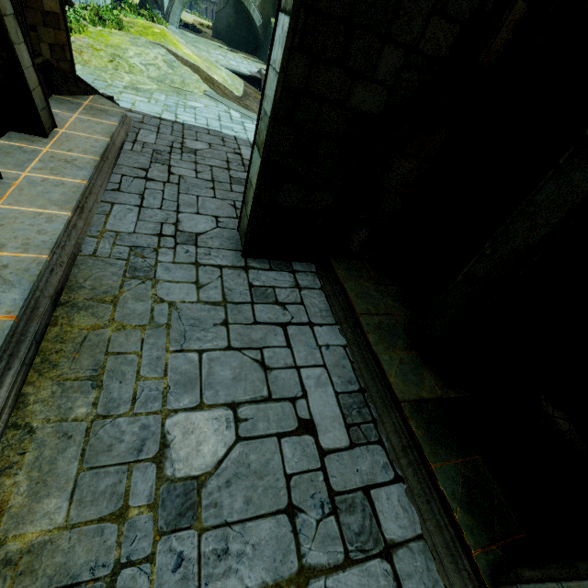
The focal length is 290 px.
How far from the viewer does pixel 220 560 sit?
2.64 meters

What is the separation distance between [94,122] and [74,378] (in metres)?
7.22

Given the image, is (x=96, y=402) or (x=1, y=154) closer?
(x=96, y=402)

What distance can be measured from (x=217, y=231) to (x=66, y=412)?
13.3 ft

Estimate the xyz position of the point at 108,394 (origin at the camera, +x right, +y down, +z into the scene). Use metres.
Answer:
(-2.11, 1.14, 3.35)

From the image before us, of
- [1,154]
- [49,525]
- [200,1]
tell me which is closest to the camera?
[49,525]

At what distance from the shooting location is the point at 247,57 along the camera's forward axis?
2580 cm

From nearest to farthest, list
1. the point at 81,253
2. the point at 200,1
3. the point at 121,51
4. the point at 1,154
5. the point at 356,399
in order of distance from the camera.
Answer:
the point at 356,399 → the point at 81,253 → the point at 1,154 → the point at 121,51 → the point at 200,1

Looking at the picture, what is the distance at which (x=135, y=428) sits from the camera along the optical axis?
318 centimetres

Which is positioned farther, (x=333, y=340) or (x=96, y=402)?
(x=333, y=340)

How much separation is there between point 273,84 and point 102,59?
12.8 metres

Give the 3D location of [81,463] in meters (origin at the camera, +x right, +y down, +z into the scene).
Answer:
(-2.06, 1.64, 2.85)

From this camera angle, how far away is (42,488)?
8.68 ft

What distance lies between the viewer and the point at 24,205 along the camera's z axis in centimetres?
469

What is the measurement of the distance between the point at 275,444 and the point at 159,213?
4970mm

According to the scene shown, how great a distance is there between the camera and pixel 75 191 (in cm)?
530

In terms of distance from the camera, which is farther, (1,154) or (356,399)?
(1,154)

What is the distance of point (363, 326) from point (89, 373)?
3869 millimetres

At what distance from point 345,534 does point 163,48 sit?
769 inches

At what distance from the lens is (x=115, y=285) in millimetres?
4449

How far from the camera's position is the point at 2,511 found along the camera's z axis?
8.13ft

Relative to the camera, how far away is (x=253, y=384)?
3938mm

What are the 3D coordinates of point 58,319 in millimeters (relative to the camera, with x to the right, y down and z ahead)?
(-3054, 327, 3811)
